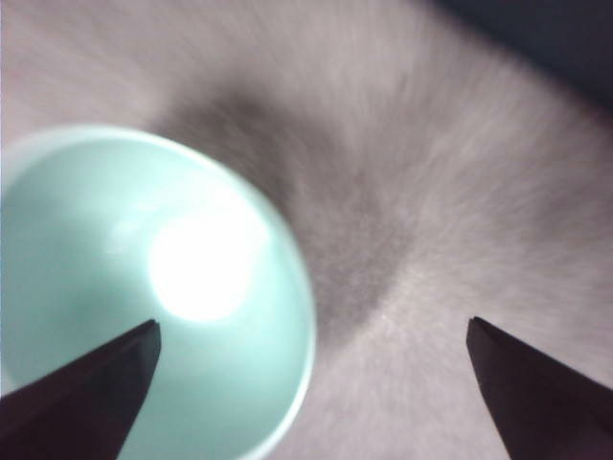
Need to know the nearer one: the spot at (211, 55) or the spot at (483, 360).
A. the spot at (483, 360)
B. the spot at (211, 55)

A

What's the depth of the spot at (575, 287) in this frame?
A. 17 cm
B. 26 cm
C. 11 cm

A

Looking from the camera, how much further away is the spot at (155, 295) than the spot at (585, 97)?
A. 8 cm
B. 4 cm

B

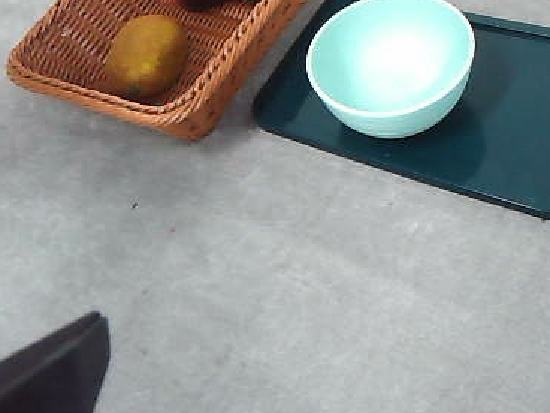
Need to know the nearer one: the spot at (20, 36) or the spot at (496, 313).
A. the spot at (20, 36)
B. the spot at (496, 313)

B

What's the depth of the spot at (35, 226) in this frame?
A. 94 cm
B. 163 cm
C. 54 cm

C

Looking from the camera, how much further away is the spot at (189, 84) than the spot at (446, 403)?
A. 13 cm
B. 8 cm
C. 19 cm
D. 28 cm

C

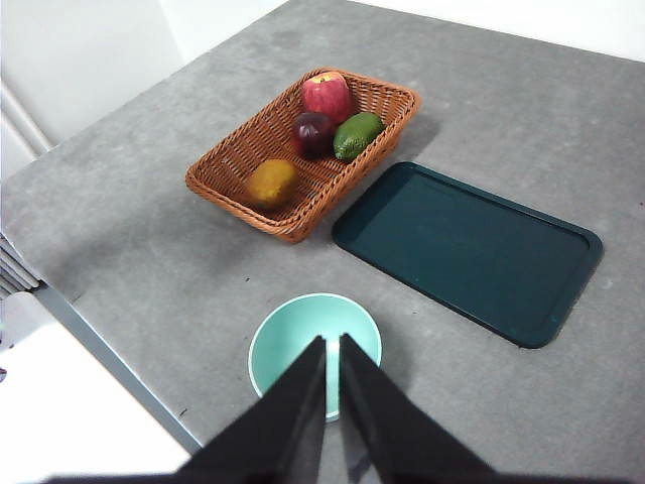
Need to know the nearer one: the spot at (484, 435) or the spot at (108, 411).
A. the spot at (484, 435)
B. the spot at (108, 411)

A

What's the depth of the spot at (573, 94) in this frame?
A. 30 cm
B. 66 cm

B

